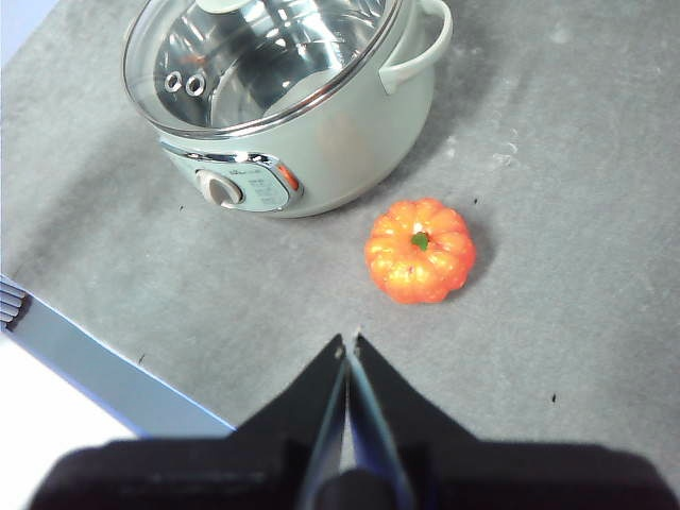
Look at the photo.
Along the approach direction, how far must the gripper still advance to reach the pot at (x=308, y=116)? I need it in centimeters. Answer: Approx. 22.2 centimeters.
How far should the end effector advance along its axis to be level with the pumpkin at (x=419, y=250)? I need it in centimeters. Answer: Approx. 20.7 centimeters.
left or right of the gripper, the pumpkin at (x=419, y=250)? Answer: Right.
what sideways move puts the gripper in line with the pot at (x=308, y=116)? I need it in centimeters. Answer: Left 2.6 centimeters.
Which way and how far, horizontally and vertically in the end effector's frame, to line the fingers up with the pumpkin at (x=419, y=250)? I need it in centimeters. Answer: Right 5.2 centimeters / down 5.0 centimeters.
